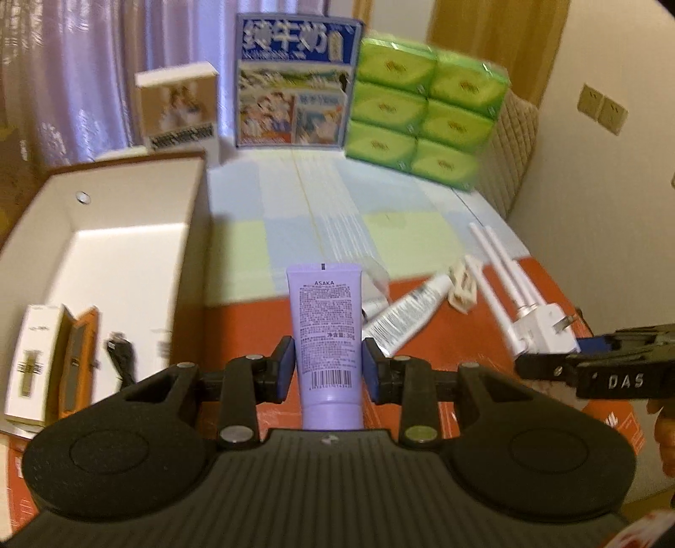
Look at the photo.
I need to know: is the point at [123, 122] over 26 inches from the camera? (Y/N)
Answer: Y.
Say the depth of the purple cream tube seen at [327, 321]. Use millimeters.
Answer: Roughly 155 millimeters.
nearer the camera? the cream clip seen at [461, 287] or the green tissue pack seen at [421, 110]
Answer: Pretty sure it's the cream clip.
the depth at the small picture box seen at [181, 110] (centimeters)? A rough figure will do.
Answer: 42 centimeters, roughly.
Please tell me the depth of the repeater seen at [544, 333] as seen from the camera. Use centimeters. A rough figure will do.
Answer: About 18 centimeters from the camera.
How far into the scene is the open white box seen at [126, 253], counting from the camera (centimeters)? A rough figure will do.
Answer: 36 centimeters, roughly.
